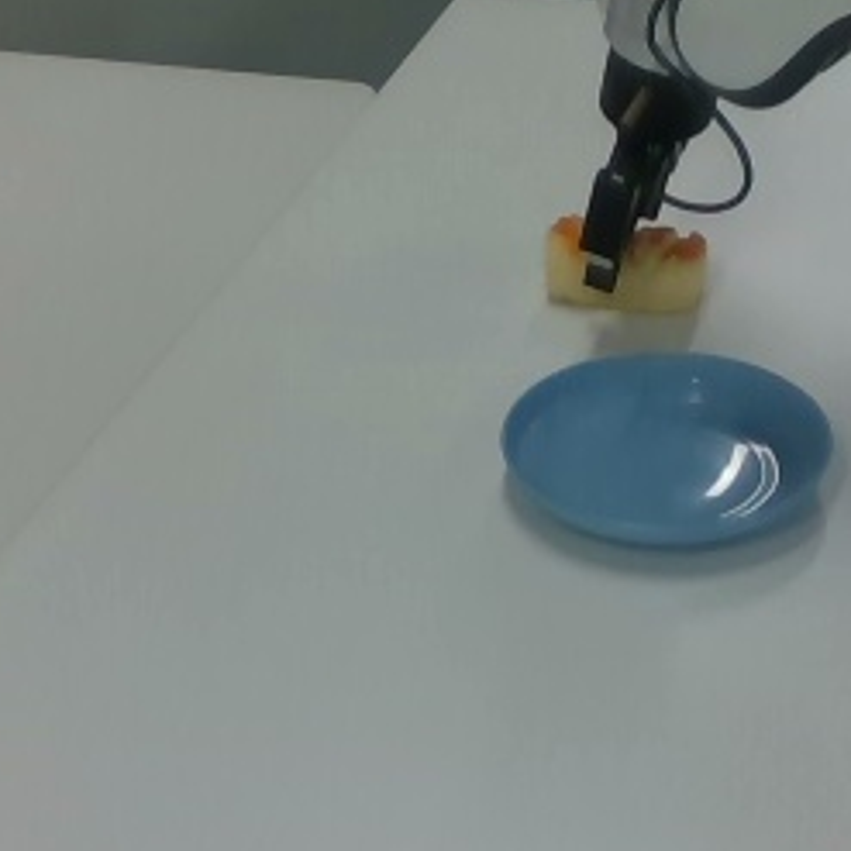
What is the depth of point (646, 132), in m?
1.337
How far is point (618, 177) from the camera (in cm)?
133.5
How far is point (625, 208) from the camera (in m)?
1.342
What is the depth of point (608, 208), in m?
1.349
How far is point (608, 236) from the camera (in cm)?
137.1
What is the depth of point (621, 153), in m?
1.352
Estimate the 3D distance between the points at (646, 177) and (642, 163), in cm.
1.7
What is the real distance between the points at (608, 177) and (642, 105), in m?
0.049
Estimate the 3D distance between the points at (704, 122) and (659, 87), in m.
0.048
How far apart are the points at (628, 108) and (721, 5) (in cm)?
19.8
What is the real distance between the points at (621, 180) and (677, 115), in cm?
5.3
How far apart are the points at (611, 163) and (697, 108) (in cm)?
7.4
